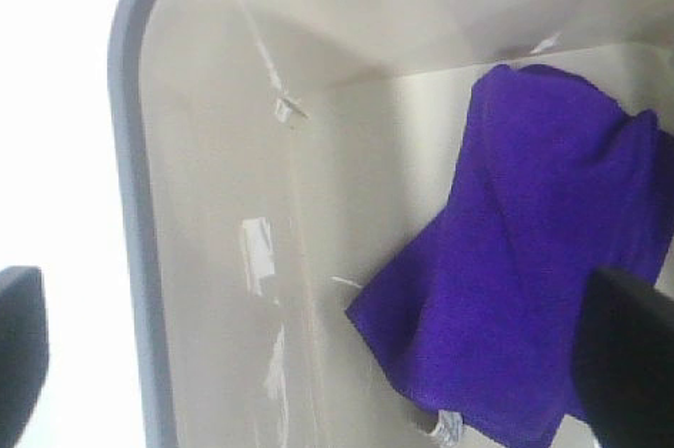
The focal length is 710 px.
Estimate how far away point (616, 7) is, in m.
0.311
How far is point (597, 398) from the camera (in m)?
0.114
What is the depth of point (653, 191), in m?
0.336
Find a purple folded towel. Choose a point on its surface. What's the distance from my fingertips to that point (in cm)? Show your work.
Where the fingertips would meet: pixel (314, 320), depth ≈ 12.0 cm
Purple folded towel: pixel (527, 247), depth ≈ 32.7 cm
Ahead = object depth − fingertip depth = 32.7 − 12.0 = 20.7 cm
Right of the fingertips ≈ 9.8 cm
Down from the fingertips ≈ 2.0 cm
Total distance = √(ahead² + right² + down²) = √(20.7² + 9.8² + 2.0²) = 23.0 cm
